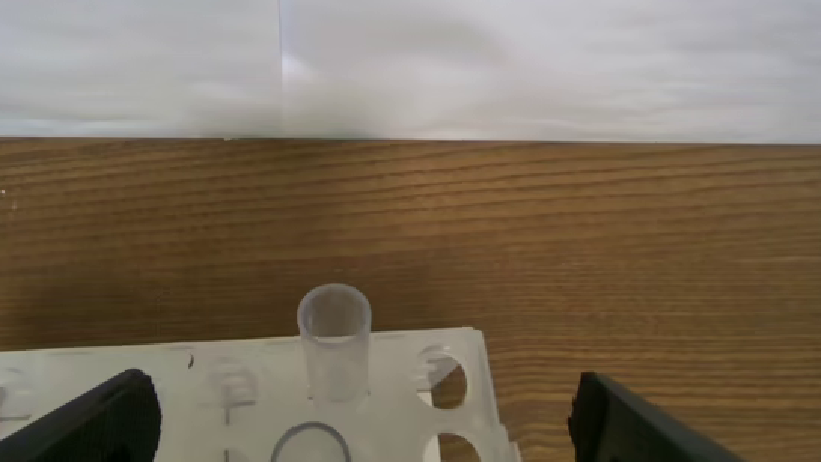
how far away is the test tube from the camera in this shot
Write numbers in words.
sixteen centimetres
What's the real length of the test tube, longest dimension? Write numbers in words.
four centimetres
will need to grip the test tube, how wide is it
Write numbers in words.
two centimetres
